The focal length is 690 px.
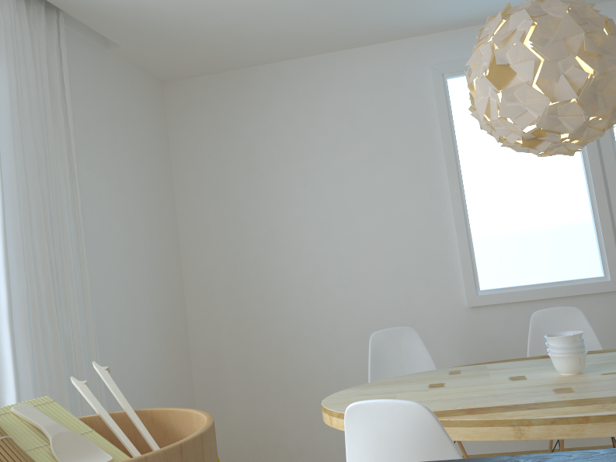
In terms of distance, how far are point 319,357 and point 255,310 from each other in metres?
0.53

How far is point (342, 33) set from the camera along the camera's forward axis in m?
4.26

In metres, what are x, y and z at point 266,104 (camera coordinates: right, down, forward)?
(-0.29, -0.88, 4.72)

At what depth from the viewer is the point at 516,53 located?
2468 millimetres

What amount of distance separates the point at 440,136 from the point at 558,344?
2021 millimetres

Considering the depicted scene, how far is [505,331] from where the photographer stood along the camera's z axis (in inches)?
172

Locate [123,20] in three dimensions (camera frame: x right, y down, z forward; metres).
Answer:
(-0.99, -1.13, 3.61)

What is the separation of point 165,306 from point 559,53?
2.96m

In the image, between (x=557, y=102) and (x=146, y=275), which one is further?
(x=146, y=275)

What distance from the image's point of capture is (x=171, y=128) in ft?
15.9

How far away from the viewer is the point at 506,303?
4.38m

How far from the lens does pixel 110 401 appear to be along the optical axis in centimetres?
364

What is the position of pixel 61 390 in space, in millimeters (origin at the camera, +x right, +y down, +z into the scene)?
(-1042, 674, 2974)

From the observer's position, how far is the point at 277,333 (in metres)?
4.67

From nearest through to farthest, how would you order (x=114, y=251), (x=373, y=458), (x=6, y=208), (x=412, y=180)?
(x=373, y=458) → (x=6, y=208) → (x=114, y=251) → (x=412, y=180)

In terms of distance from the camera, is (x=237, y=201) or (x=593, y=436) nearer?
(x=593, y=436)

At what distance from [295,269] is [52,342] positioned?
77.5 inches

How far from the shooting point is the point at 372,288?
4547 mm

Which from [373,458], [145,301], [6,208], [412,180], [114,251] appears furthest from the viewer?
[412,180]

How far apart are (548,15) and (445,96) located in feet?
6.45

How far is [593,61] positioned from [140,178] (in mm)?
2824

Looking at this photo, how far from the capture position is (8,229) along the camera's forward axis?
2847 millimetres

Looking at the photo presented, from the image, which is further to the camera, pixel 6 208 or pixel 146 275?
pixel 146 275
